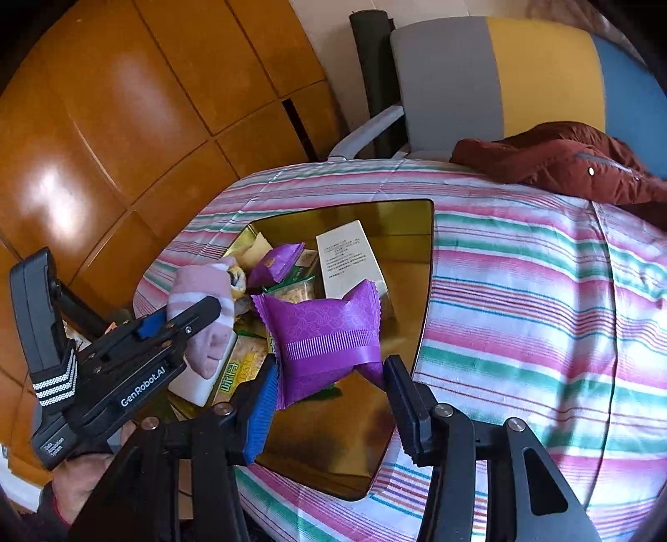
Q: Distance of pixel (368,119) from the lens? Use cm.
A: 115.2 cm
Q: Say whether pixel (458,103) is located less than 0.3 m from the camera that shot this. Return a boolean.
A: False
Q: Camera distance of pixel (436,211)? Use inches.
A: 12.0 in
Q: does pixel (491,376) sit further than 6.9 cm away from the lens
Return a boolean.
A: True
